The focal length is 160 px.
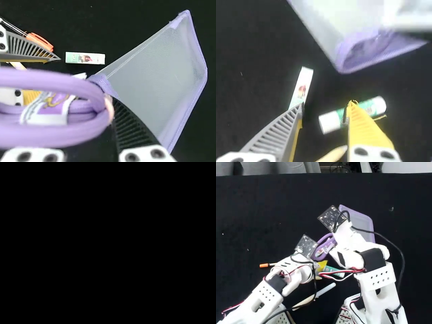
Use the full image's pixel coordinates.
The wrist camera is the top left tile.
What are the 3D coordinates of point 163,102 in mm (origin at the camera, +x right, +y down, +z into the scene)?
(71, 28, 210)

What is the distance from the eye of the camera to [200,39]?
0.300 meters

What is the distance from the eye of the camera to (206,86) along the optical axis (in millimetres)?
301

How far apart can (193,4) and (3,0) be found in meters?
0.326

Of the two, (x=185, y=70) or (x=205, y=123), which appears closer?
(x=185, y=70)

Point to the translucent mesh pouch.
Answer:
(163, 73)

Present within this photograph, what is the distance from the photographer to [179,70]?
8.59 inches

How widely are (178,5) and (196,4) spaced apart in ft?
0.122

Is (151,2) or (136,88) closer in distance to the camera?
(136,88)

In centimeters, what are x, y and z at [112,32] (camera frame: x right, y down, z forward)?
(0.7, -8.2, 27.1)

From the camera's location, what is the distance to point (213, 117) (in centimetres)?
30.9

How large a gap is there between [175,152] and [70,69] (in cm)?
23.6

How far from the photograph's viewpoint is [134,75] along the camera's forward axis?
199 millimetres

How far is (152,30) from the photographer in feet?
0.933

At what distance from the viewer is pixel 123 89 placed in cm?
19.3

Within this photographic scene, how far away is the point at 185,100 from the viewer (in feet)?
0.716

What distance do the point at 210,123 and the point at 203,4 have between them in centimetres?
22.3

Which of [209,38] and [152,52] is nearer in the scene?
[152,52]
